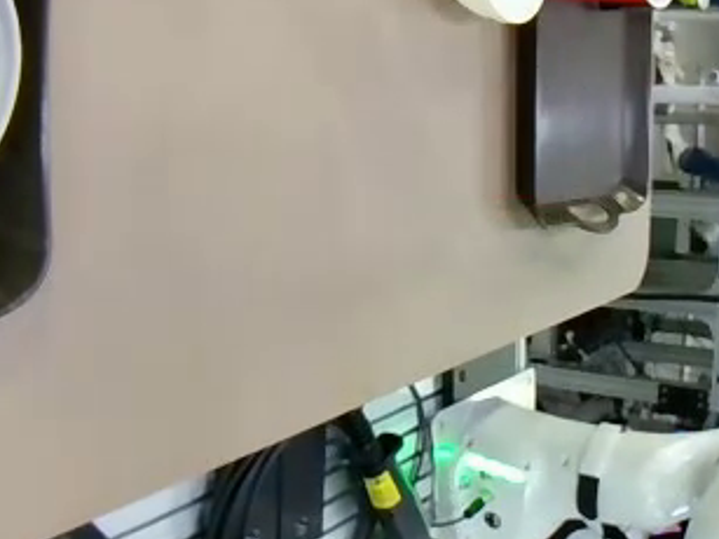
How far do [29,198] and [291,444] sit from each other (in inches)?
15.57

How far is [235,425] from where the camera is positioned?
529 millimetres

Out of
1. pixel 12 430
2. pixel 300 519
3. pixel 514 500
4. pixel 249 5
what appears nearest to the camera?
pixel 12 430

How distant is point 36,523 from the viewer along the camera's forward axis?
0.41 metres

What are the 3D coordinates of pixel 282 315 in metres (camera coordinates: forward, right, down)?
(0.562, -0.052, 0.030)

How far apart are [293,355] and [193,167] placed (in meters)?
0.15

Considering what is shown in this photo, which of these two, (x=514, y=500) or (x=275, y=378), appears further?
(x=514, y=500)

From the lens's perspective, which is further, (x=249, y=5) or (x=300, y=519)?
(x=300, y=519)

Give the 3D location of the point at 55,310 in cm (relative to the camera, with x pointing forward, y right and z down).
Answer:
(41.6, -15.6, 1.8)

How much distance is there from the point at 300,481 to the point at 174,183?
33.0cm

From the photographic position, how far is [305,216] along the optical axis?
578 millimetres

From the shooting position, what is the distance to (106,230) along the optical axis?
442mm

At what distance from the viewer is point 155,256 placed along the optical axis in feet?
1.55

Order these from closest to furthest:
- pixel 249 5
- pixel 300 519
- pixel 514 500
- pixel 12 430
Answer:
pixel 12 430 → pixel 249 5 → pixel 300 519 → pixel 514 500

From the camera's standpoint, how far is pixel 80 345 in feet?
1.42

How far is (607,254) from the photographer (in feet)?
2.93

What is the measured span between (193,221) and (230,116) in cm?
6.9

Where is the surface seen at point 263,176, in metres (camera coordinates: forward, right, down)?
(0.541, -0.062, -0.059)

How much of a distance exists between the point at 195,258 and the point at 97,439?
0.12m

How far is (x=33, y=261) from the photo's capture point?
356mm

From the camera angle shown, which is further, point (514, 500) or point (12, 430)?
point (514, 500)

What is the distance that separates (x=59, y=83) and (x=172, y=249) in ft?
0.41

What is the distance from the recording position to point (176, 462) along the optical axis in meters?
0.48
